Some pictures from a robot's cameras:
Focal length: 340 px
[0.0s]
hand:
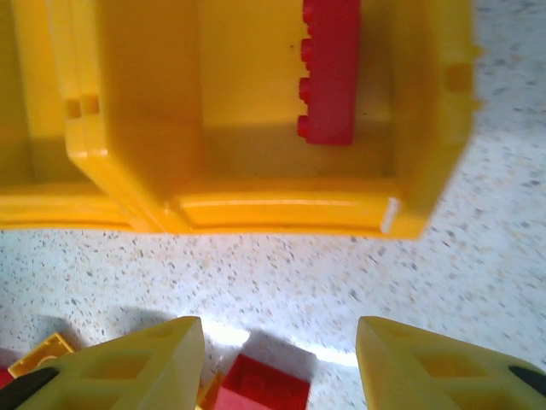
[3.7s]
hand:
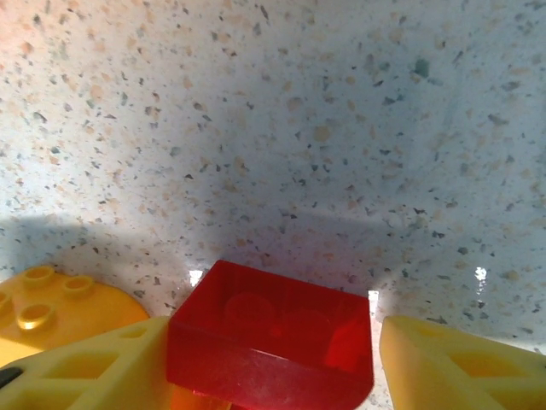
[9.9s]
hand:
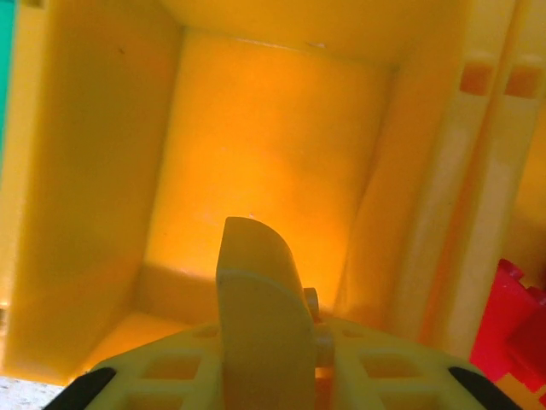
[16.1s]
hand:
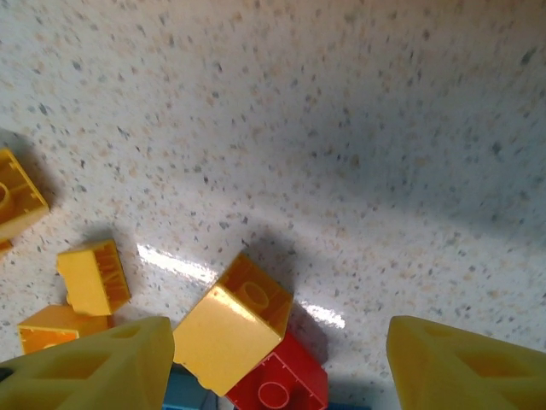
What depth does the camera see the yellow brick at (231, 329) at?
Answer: It's about 0.122 metres away.
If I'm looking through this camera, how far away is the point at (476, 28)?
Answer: Its depth is about 0.115 metres.
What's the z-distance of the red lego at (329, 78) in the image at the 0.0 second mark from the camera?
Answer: The depth is 0.137 metres.
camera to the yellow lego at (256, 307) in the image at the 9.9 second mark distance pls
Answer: Its depth is about 0.067 metres.
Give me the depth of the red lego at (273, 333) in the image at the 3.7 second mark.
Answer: Somewhere near 0.082 metres.
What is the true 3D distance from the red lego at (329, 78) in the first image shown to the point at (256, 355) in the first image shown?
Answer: I get 0.162 metres.
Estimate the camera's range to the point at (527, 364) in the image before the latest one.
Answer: The camera is 0.118 metres from the point at (527, 364) in the image before the latest one.
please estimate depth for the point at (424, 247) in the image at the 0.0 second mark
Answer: That's 0.171 metres.
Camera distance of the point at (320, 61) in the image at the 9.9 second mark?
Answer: Close to 0.150 metres.
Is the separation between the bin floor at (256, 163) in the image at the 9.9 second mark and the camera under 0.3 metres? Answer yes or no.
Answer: yes
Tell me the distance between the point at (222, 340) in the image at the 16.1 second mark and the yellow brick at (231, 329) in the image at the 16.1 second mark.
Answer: Just about 0.006 metres.
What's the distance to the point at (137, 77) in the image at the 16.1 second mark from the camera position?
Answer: Roughly 0.139 metres.
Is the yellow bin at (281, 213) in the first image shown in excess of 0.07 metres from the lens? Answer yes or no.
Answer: yes
